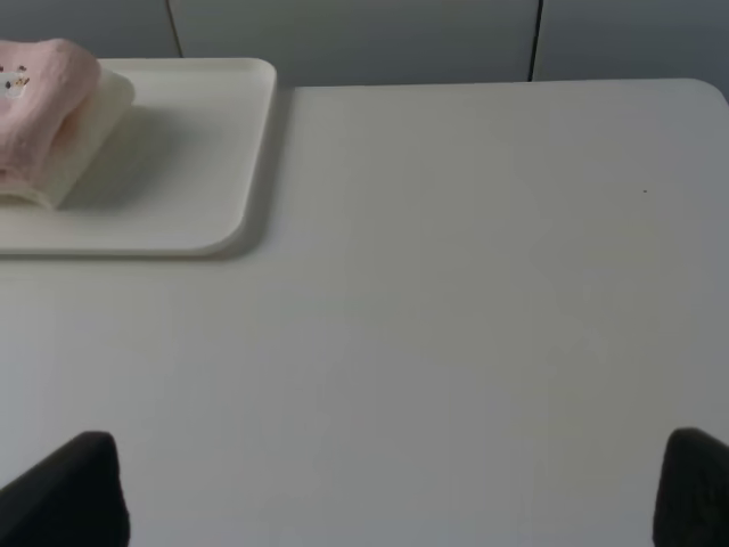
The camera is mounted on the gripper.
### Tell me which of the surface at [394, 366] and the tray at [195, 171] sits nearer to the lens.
The surface at [394, 366]

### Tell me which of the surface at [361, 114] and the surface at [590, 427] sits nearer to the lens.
The surface at [590, 427]

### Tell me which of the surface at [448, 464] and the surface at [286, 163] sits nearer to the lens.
The surface at [448, 464]

